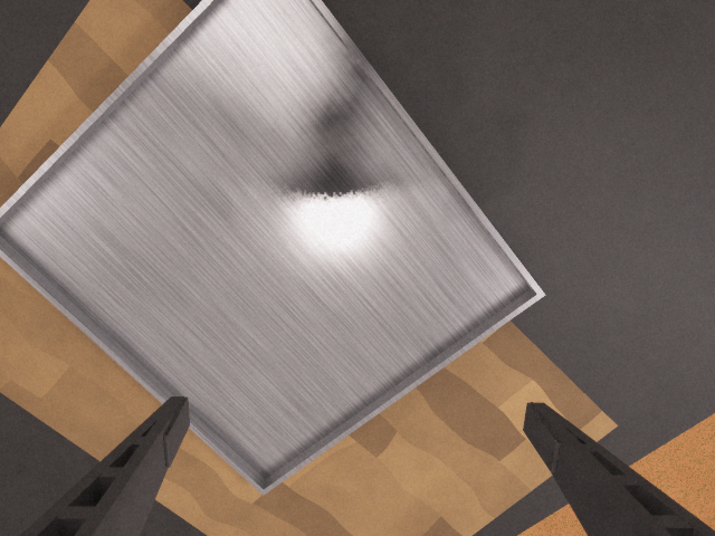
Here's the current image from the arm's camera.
Estimate depth: point (593, 95). (in mm) Tell me briefly.
Roughly 265mm.
Which of the tray at (263, 236) and point (76, 479) is the camera farther from? Tell me briefly.
Point (76, 479) is farther.
Is point (275, 458) more distant from the camera than 560mm? (Y/N)
N
Say how far the tray at (263, 236) is from point (593, 95). (in mm) Tell me briefly.
I get 198mm.
i need the depth for point (688, 225)
(in mm) Tell me briefly.
291mm.
Camera distance of point (379, 372)? (in mm) Tell me briefly.
305mm from the camera.
Does the gap between the lens and point (474, 383) exceed 720mm? (Y/N)
N
how far away is point (379, 372) from point (688, 225)
(in mm) Tell me briefly.
It's about 203mm.
